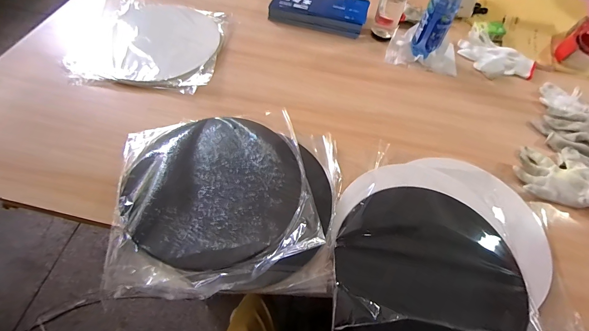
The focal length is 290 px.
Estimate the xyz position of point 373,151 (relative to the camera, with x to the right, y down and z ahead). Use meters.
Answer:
(0.158, -0.028, 0.585)

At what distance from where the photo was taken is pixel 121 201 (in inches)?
18.54

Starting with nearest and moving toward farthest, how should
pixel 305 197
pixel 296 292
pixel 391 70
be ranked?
pixel 296 292
pixel 305 197
pixel 391 70

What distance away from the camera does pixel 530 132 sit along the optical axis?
63.5 centimetres

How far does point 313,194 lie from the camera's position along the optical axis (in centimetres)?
50.6

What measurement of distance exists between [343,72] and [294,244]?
455 millimetres

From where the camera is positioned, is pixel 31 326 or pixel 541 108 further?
pixel 31 326

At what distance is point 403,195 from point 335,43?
1.475 ft

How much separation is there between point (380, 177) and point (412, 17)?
1.865 feet

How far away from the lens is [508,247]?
485 mm

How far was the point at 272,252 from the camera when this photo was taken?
447 mm

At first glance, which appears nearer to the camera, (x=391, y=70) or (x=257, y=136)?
(x=257, y=136)

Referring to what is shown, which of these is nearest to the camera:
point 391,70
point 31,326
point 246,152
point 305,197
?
point 305,197

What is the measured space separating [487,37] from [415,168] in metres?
0.52

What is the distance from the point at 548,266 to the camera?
18.37 inches

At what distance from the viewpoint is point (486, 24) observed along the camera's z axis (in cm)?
80.6

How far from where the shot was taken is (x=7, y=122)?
728mm

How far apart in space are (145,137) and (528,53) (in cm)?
98.0

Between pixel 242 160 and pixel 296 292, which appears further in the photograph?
pixel 242 160

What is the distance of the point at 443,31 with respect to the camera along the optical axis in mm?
696

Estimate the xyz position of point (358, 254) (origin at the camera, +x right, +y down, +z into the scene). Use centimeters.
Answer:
(10.5, 14.7, 47.3)

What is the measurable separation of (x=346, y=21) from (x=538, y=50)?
53.1cm

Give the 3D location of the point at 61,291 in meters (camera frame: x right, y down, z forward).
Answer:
(-0.864, 0.470, 1.080)
